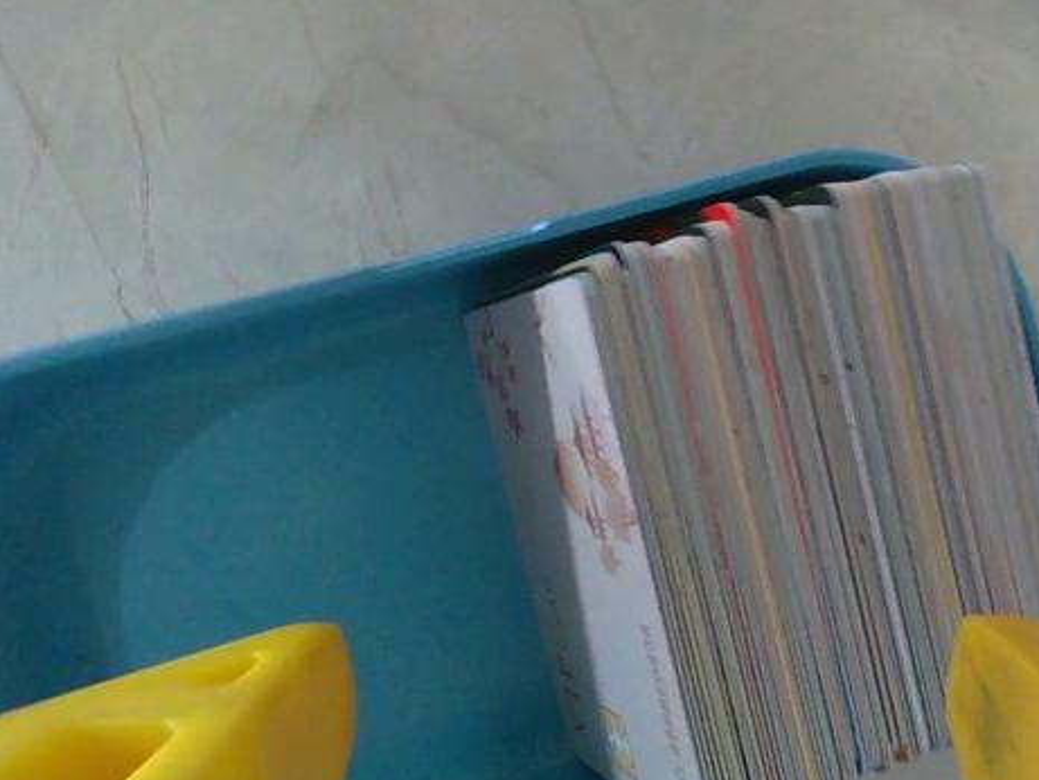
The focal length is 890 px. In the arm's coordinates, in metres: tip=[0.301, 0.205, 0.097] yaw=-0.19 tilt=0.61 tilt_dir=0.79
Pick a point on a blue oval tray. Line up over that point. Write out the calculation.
Blue oval tray: at (264, 474)
Spot straight below the gripper: (496, 543)
Offset right in the image ≈ -0.040 m
Offset up in the image ≈ 0.015 m
Image right, in the arm's axes = (cos(yaw), sin(yaw)) = (cos(-0.19), sin(-0.19)) = (0.982, -0.189)
Image up, in the arm's axes = (-sin(yaw), cos(yaw)) = (0.189, 0.982)
Move = offset right · image right + offset up · image up = -0.040 · (0.982, -0.189) + 0.015 · (0.189, 0.982) = (-0.036, 0.022) m
Goal = tip + move = (0.301, 0.205) + (-0.036, 0.022) = (0.265, 0.227) m
Distance to move = √((-0.036)² + 0.022²) = 0.042 m
Already lined up (within 0.02 m)? 0.042 ≥ 0.02, so no
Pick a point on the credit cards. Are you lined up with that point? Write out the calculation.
Credit cards: at (803, 539)
Spot straight below the gripper: (496, 543)
Offset right in the image ≈ 0.033 m
Offset up in the image ≈ 0.007 m
Image right, in the arm's axes = (cos(yaw), sin(yaw)) = (cos(-0.19), sin(-0.19)) = (0.982, -0.189)
Image up, in the arm's axes = (-sin(yaw), cos(yaw)) = (0.189, 0.982)
Move = offset right · image right + offset up · image up = 0.033 · (0.982, -0.189) + 0.007 · (0.189, 0.982) = (0.034, 0.001) m
Goal = tip + move = (0.301, 0.205) + (0.034, 0.001) = (0.335, 0.206) m
Distance to move = √(0.034² + 0.001²) = 0.034 m
Lined up (within 0.02 m)? 0.034 ≥ 0.02, so no
